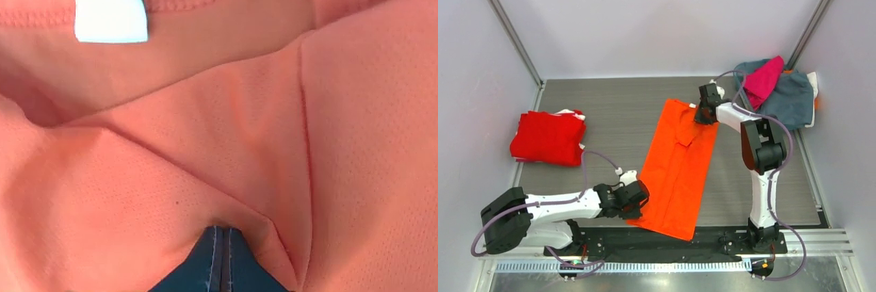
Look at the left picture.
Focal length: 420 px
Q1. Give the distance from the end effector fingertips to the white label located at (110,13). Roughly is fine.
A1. 8 cm.

